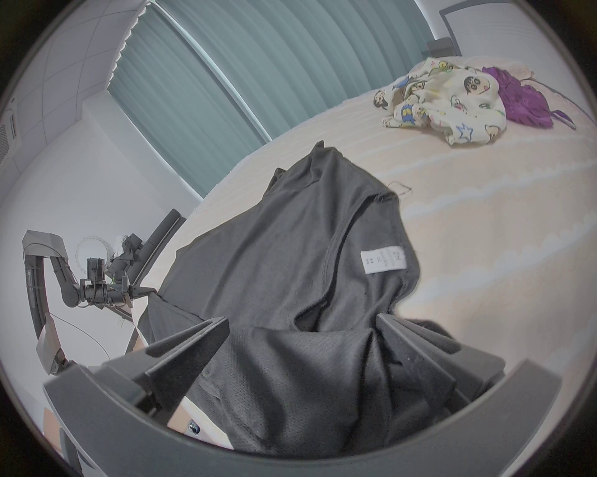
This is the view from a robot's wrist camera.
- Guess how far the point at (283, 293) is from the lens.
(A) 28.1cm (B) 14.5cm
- (B) 14.5cm
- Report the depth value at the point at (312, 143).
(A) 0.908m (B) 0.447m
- (B) 0.447m
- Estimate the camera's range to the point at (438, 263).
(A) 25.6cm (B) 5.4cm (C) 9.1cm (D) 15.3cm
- (C) 9.1cm
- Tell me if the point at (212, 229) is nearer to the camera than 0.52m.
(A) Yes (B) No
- (A) Yes
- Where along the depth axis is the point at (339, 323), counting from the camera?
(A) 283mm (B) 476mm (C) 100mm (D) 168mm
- (C) 100mm
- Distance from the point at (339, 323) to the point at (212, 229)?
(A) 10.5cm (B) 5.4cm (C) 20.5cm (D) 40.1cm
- (D) 40.1cm
